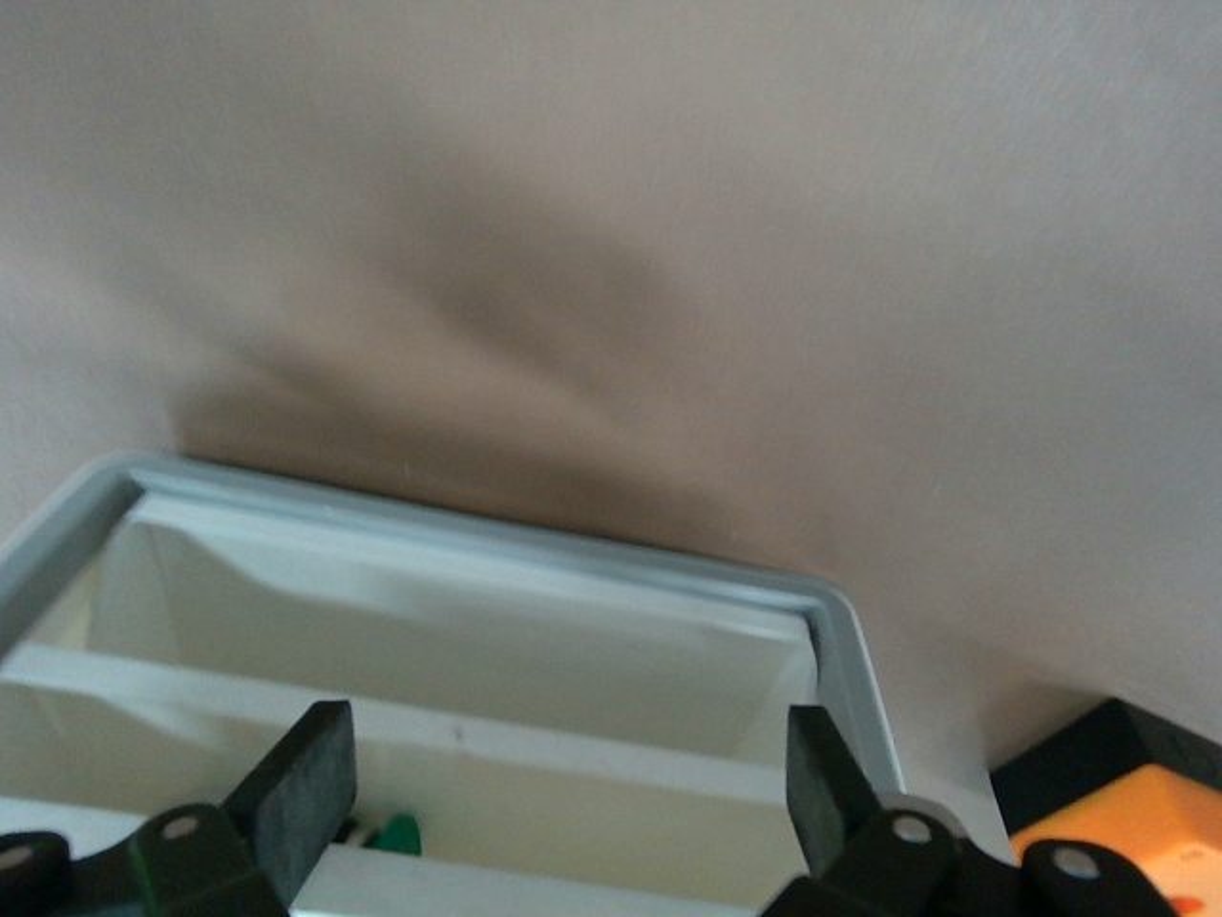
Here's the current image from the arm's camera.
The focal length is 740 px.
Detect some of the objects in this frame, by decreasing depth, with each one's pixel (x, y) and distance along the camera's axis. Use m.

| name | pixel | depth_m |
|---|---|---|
| white divided storage bin | [560, 721] | 0.325 |
| green object | [401, 833] | 0.245 |

